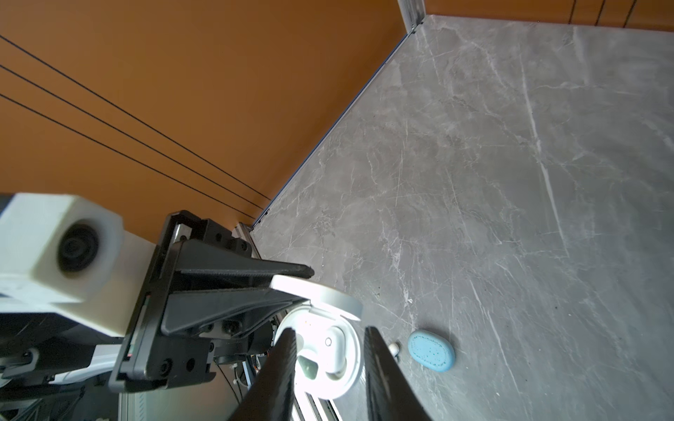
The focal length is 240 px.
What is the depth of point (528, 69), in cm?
41.3
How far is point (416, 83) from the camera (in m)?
0.535
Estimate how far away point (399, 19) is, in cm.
63.0
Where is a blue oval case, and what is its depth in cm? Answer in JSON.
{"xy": [431, 351], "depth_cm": 31.3}
